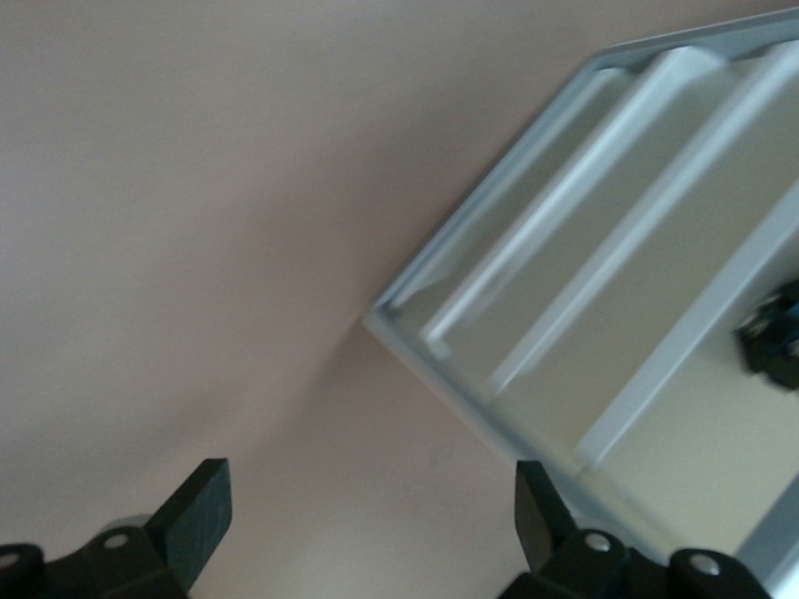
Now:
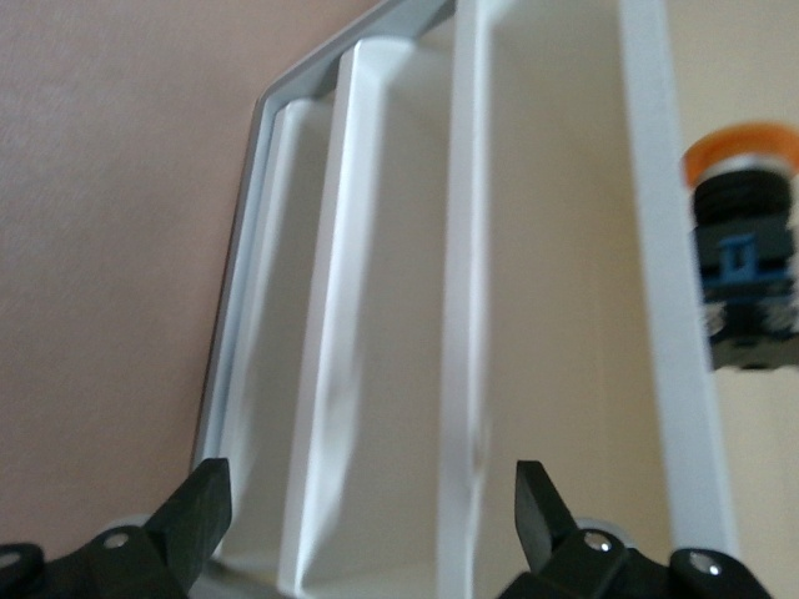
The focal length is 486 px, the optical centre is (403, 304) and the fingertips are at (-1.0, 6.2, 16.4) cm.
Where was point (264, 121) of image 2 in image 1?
[581, 73]
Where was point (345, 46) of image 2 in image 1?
[673, 44]
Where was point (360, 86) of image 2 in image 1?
[664, 79]
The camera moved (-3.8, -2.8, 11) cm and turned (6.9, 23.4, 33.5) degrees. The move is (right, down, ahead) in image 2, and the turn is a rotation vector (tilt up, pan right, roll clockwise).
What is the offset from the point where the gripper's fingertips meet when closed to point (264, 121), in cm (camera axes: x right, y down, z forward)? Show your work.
Match in image 1: (581, 73)
Lens distortion: small, but the point shifts too little to triangulate reliably
Estimated depth ≈ 29.1 cm
Right of the camera ≈ -8.4 cm
Down from the camera ≈ -11.1 cm
Offset = (right, down, depth) - fingertips = (-8.4, -11.1, 29.1) - (-1.0, 6.2, 16.4) = (-7.4, -17.3, 12.7) cm
Between the fingers? no
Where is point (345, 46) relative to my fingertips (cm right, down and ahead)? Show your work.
Match in image 1: (673, 44)
Lens distortion: too large to triangulate
Estimated depth ≈ 25.4 cm
Right of the camera = (x - centre x) × depth / focal length = (345 - 403) × 25.4 / 486 = -3.0 cm
Down from the camera = (y - centre y) × depth / focal length = (46 - 304) × 25.4 / 486 = -13.5 cm
Offset = (right, down, depth) - fingertips = (-3.0, -13.5, 25.4) - (-1.0, 6.2, 16.4) = (-2.0, -19.7, 9.0) cm
Between the fingers? no
